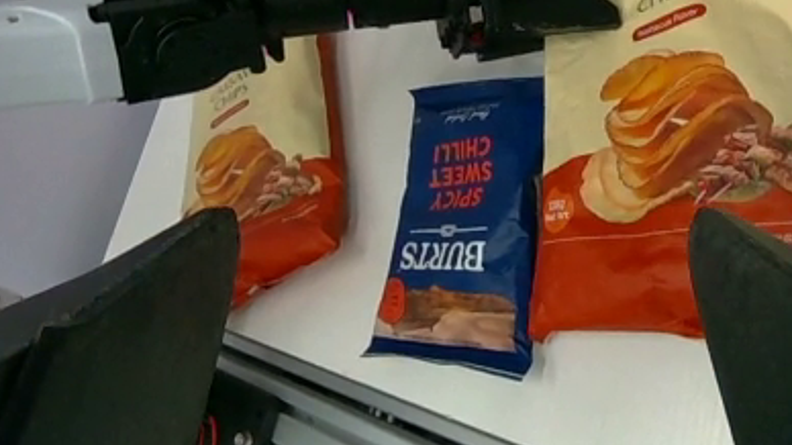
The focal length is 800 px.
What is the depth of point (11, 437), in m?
0.076
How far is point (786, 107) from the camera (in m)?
0.401
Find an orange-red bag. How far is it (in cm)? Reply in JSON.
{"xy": [264, 131], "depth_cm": 65.9}
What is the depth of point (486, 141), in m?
0.523
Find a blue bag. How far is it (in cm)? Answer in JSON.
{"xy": [454, 305], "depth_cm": 49.4}
